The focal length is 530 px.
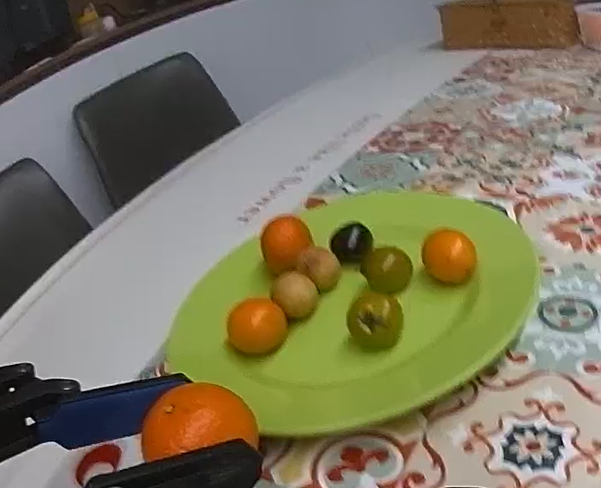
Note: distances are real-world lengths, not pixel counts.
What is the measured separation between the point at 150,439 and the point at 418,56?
0.972 meters

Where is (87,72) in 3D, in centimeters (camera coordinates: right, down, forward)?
(-50.3, -40.9, 110.0)

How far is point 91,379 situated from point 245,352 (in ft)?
0.459

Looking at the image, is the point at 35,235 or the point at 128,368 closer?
the point at 128,368

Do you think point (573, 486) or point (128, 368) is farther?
point (128, 368)

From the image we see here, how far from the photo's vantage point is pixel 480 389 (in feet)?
0.737

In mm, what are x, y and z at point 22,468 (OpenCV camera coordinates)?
(-193, 126, 292)

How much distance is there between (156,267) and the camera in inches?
18.17

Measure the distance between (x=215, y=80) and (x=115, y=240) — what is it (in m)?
0.951

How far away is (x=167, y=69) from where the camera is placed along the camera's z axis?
120.8 cm

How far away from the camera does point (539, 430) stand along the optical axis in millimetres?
193

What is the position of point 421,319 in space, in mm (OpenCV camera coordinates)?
(64, 40, 273)

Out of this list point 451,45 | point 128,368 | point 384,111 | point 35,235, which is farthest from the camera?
point 451,45

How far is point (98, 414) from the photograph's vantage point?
0.534ft

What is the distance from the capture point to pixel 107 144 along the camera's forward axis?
3.541 feet

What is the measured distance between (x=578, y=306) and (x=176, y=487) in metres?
0.222

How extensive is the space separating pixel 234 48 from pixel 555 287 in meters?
1.374

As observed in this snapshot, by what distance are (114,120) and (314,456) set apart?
1.045m

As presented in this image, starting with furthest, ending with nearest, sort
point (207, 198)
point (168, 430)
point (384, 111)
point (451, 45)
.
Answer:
point (451, 45), point (384, 111), point (207, 198), point (168, 430)

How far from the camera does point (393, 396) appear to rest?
0.213 meters

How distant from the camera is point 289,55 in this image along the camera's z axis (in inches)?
64.98

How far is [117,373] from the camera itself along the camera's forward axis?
0.340m

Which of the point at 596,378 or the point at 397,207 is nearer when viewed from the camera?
the point at 596,378
